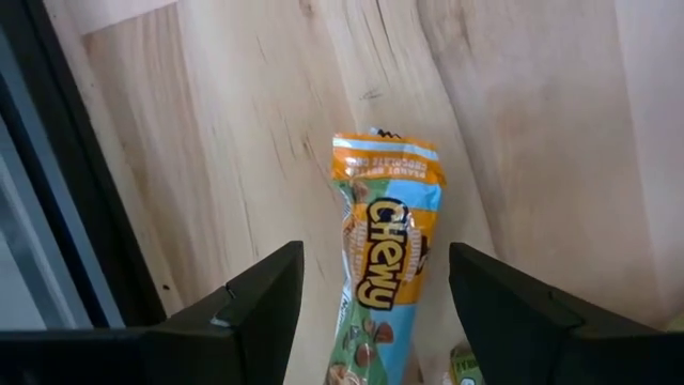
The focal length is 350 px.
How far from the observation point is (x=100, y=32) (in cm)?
12.4

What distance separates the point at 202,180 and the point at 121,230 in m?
0.039

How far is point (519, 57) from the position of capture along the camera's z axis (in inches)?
4.36

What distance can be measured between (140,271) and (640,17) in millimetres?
195

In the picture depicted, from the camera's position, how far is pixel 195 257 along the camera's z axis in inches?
5.37

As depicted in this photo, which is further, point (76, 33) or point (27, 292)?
point (27, 292)

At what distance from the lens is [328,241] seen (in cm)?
12.9

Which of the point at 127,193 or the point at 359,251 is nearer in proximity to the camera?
the point at 359,251

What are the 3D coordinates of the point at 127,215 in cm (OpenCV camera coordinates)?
(-8.6, 0.8, 13.6)

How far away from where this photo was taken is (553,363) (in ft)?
0.197

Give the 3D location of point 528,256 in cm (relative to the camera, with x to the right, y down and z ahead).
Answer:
(6.5, 2.1, 12.2)

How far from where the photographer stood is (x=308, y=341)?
5.44 inches

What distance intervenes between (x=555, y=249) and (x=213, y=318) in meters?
0.114

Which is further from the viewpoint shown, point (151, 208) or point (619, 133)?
point (151, 208)

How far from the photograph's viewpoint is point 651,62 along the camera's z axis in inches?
4.21

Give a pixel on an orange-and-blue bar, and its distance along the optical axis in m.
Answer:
[387, 235], 0.105 m

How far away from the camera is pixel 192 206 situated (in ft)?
0.435

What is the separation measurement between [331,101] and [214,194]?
5.6cm
